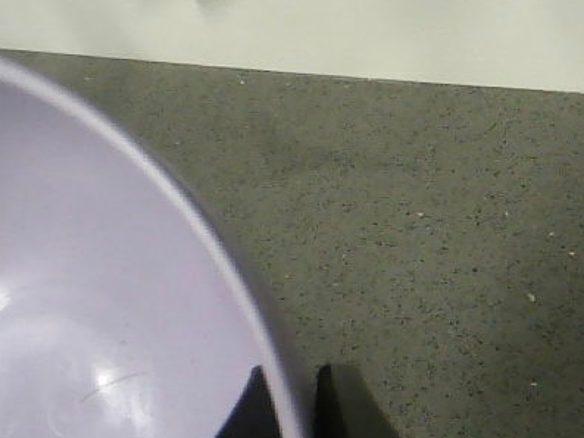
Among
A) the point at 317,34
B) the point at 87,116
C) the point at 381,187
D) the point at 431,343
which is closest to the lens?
the point at 87,116

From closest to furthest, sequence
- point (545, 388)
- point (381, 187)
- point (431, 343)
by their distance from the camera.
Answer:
point (545, 388) → point (431, 343) → point (381, 187)

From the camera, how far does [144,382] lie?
0.493 feet

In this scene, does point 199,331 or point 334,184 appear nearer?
point 199,331

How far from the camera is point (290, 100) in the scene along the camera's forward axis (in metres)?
0.631

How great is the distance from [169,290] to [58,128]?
0.036 meters

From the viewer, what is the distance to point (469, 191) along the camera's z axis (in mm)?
508

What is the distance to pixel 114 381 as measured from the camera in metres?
0.153

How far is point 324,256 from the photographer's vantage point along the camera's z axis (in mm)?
506

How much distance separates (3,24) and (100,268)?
2.423 feet

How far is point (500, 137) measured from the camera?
0.533 metres

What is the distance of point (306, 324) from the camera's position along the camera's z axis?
1.550 ft

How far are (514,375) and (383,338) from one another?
0.081 meters

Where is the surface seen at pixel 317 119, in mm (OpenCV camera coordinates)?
(21, -83, 604)

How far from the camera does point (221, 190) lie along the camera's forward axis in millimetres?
580

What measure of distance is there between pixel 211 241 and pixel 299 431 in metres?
0.031

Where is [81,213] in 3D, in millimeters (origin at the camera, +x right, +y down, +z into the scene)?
(-41, -1, 143)

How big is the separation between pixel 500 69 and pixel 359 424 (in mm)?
507

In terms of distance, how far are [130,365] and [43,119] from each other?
0.054 meters

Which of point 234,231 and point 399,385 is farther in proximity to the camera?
point 234,231

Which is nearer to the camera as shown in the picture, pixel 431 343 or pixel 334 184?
pixel 431 343

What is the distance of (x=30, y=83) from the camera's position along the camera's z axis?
116 millimetres

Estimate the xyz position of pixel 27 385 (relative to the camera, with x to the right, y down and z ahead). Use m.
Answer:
(-0.057, 0.036, 0.157)
